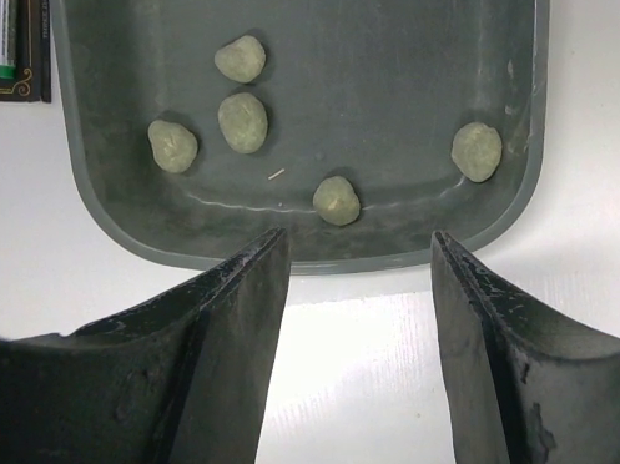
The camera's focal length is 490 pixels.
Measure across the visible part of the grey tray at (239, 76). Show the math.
Actual size: about 25.7 cm
Edges: (60, 76), (547, 76)
Apparent size = 547 - 60 = 487 px
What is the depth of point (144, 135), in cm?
30.8
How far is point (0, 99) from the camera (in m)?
0.310
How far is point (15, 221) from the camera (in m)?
0.328
